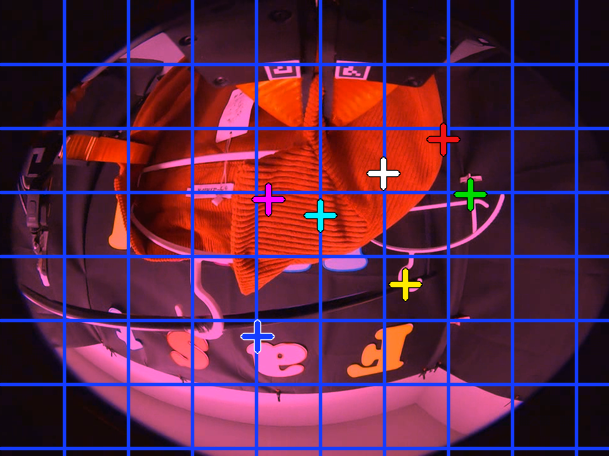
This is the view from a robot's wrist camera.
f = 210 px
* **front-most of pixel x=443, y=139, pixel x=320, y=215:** pixel x=320, y=215
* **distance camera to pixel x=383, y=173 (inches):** 5
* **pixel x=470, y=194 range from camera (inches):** 26
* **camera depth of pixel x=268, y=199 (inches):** 4
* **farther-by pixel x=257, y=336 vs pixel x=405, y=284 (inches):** 13
